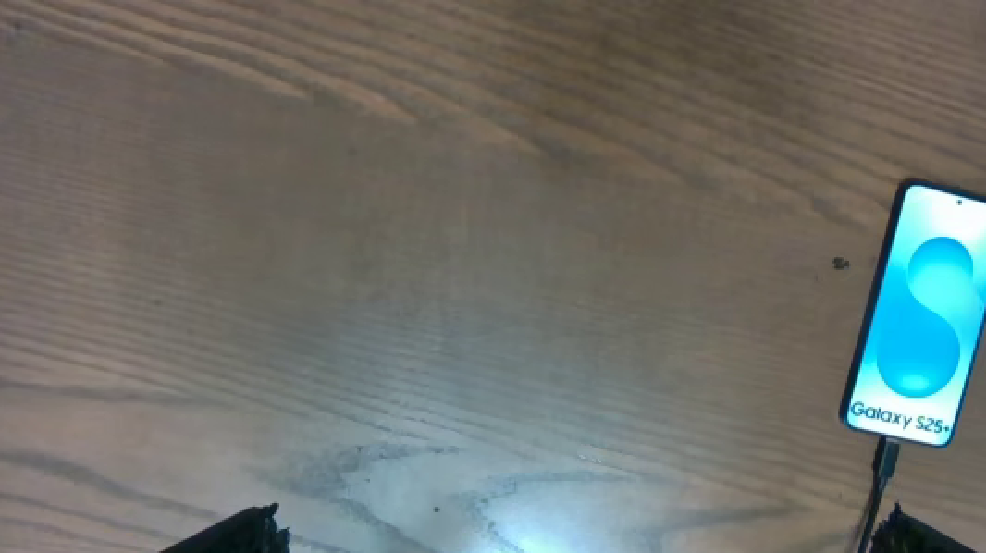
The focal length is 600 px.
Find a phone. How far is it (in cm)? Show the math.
Location: (949, 230)
Edges: (893, 437), (959, 191)
Apparent span = sqrt((959 - 893)**2 + (437 - 191)**2) = 255 px
Physical span ~ 16.0 cm
Distance from the camera = focal length * physical span / apparent span = 600 * 16.0 / 255 = 37.6 cm
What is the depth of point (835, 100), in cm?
36.8
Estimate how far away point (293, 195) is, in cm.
34.3
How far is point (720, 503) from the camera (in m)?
0.38
